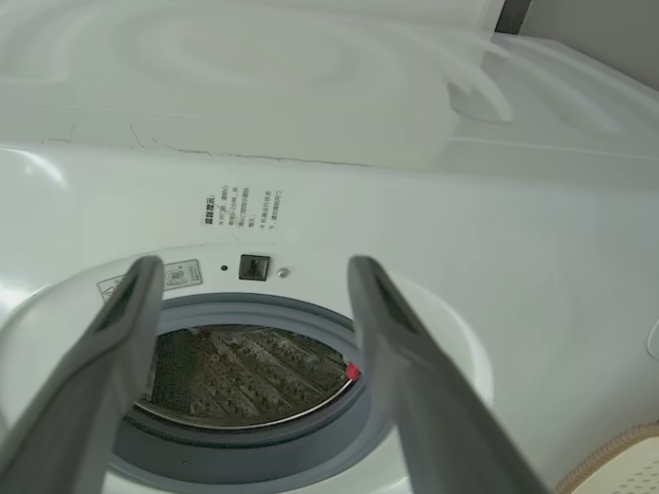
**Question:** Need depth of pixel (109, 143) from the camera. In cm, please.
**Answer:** 25.9 centimeters

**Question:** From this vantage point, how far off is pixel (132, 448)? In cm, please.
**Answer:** 52.0 centimeters

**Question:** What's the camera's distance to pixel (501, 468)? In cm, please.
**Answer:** 6.9 centimeters

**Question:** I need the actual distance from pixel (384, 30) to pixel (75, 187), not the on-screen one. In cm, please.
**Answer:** 53.6 centimeters

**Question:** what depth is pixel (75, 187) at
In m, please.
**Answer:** 0.266 meters

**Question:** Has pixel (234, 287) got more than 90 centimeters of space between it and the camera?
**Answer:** no

